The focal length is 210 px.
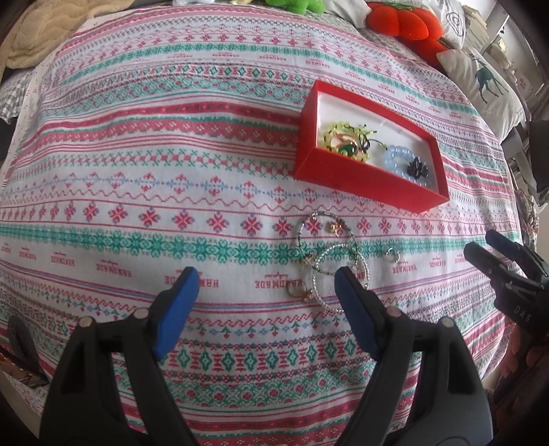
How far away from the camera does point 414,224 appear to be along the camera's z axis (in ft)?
0.71

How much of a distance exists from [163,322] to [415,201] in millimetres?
255

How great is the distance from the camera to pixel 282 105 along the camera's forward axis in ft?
0.74

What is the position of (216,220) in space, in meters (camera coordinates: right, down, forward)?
(-0.041, 0.003, 0.171)

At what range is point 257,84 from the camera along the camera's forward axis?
0.22 metres

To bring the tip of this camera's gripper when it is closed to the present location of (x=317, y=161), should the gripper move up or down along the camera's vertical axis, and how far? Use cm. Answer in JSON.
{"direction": "up", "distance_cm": 8.1}

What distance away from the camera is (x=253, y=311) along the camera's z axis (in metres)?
0.15

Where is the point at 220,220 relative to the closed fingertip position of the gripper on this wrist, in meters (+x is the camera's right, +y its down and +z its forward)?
(-0.037, -0.032, 0.042)

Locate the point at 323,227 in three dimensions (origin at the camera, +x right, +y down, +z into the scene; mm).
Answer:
(54, 10, 192)

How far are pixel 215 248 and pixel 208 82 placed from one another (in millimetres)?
190

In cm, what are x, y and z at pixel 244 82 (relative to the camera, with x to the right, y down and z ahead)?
(-2.7, -16.2, 21.9)

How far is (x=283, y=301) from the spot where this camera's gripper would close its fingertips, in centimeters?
5.2

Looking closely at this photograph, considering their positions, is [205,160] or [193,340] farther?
[205,160]

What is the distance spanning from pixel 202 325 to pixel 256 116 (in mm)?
208

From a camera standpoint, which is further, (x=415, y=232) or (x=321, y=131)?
(x=415, y=232)

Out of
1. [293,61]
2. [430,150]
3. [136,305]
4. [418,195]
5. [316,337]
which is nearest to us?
[136,305]

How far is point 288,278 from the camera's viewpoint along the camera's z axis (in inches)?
6.81

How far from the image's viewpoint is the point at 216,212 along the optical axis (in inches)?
6.84

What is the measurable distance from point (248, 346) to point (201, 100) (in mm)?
242

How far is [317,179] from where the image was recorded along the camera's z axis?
0.20m

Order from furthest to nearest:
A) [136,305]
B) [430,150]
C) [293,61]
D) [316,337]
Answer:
[293,61]
[430,150]
[316,337]
[136,305]

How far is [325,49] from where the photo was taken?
26.8 centimetres

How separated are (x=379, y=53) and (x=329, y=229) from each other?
0.41 meters

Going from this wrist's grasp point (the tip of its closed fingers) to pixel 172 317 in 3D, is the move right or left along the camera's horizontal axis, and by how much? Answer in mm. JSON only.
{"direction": "left", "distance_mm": 39}

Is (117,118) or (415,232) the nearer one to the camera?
(117,118)

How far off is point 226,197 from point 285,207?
5.5 cm

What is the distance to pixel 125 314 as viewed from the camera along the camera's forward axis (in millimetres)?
132
